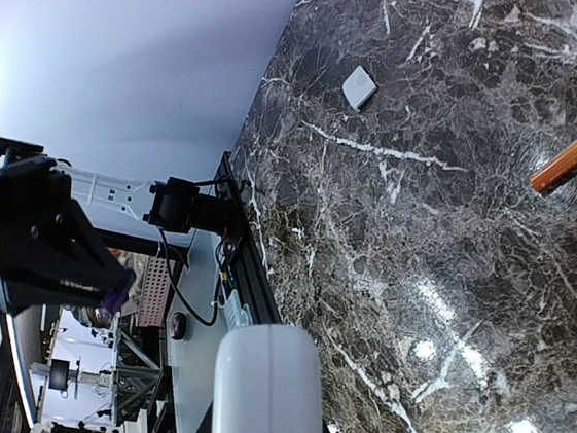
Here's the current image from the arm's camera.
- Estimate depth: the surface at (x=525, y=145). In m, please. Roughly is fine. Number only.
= 0.17
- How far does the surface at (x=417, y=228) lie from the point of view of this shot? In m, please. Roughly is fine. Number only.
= 0.24
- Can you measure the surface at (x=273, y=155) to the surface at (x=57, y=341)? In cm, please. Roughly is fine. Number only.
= 385
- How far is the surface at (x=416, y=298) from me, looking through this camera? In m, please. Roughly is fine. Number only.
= 0.23
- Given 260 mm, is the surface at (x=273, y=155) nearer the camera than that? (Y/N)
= N
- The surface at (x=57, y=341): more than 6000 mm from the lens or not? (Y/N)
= N
